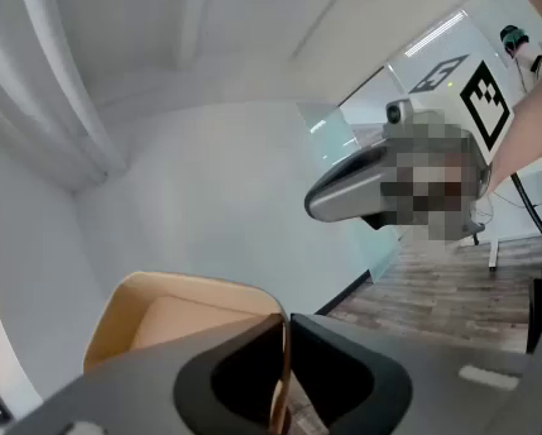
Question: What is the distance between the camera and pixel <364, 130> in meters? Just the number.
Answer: 2.30

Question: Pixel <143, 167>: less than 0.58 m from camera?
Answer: no

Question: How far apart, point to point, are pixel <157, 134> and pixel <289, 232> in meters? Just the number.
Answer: 1.44

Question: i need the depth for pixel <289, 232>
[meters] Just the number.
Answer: 1.70

